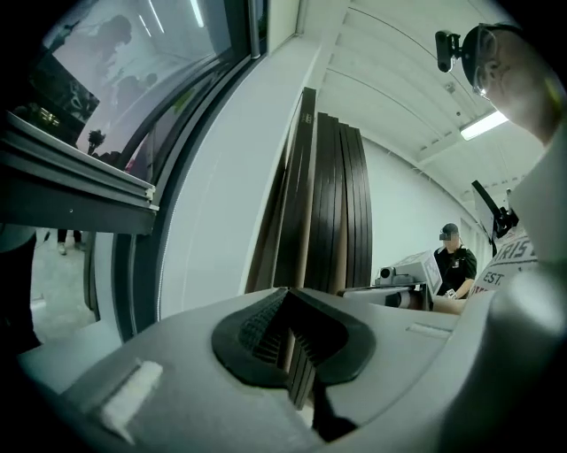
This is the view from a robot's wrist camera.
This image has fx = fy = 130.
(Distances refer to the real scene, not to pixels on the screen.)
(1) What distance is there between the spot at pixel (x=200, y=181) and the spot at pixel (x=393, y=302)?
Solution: 0.483 m.
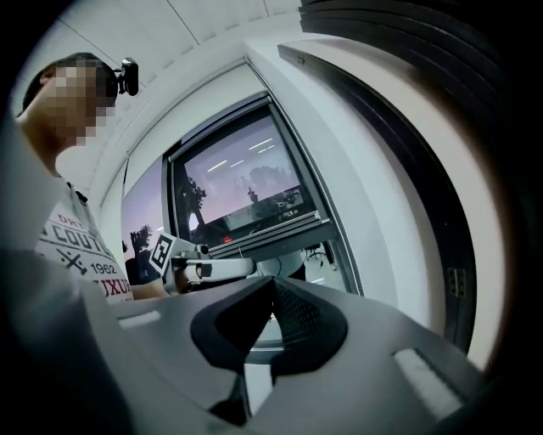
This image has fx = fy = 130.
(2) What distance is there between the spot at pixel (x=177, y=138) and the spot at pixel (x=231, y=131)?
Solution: 0.425 m.
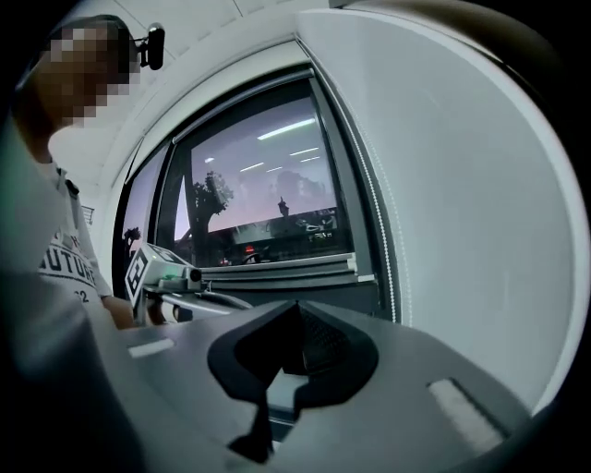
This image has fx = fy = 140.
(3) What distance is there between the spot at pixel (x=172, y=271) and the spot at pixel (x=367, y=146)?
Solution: 0.413 m.
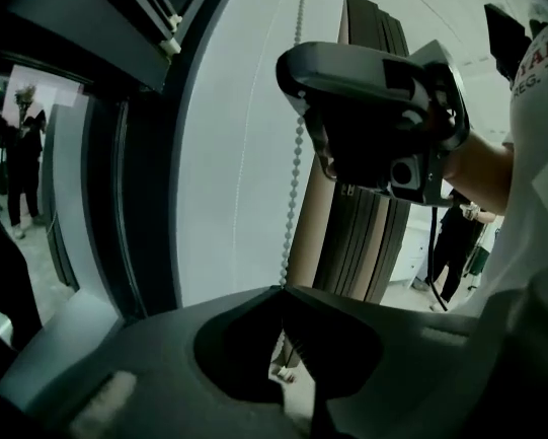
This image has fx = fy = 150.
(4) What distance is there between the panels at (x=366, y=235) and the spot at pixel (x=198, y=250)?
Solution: 0.465 m.
